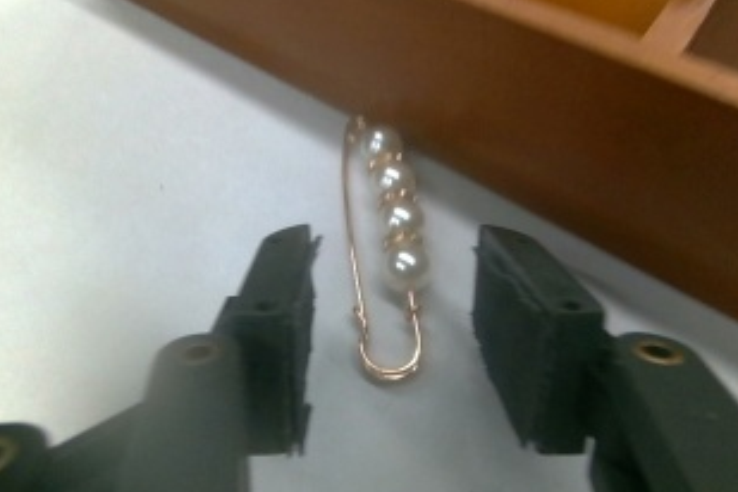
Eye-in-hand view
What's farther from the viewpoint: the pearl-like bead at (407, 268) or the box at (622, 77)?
The pearl-like bead is further.
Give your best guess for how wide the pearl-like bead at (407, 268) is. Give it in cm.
The pearl-like bead at (407, 268): about 1.1 centimeters.
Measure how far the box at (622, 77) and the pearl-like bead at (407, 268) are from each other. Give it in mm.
I get 59 millimeters.
